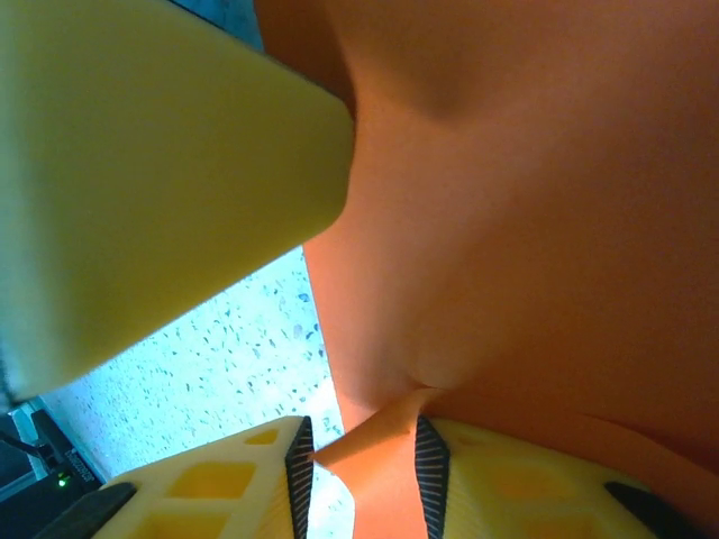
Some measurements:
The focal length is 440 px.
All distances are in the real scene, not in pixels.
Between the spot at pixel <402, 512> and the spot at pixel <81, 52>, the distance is 10.9 cm.
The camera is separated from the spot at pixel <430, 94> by 6.8 cm.
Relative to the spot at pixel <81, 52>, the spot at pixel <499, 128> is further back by 3.3 cm.
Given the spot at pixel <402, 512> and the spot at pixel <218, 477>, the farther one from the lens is the spot at pixel <402, 512>.
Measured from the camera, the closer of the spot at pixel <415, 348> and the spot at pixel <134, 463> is the spot at pixel <415, 348>.
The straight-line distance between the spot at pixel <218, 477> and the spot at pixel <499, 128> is 6.9 cm.
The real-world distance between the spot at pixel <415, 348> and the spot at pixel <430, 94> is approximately 4.7 cm.
